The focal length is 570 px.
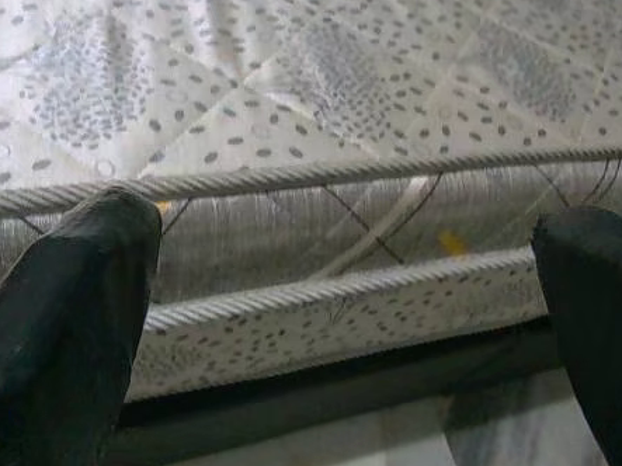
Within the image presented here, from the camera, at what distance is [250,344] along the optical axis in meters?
0.37

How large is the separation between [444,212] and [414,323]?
0.11 m

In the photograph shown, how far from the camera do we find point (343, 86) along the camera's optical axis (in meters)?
0.36

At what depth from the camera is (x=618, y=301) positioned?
77mm

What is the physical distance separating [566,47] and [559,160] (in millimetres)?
141

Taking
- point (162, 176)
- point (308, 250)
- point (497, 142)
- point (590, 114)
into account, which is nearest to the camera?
point (162, 176)

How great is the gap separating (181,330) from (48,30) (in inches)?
7.51

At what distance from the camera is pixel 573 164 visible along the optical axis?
0.38 metres

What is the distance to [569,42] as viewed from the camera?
46.5 centimetres

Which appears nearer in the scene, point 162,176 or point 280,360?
point 162,176

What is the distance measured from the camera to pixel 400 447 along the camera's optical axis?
0.70m

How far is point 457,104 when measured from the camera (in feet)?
1.25

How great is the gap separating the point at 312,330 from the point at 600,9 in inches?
15.71

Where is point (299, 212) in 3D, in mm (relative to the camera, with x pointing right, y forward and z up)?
(-6, 312, 11)

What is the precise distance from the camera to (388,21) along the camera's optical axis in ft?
1.37

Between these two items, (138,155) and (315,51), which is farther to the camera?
(315,51)

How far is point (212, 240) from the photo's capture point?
11.68 inches

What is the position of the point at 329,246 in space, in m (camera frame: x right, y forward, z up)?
(0.011, 0.331, -0.007)

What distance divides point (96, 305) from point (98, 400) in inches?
0.54

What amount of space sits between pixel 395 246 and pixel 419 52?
14.9 cm

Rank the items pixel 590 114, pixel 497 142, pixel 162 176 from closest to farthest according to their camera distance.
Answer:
pixel 162 176
pixel 497 142
pixel 590 114

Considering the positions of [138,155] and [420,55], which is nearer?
[138,155]

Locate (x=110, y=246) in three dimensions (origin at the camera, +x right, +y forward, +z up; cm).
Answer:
(-2.6, 7.5, -0.2)
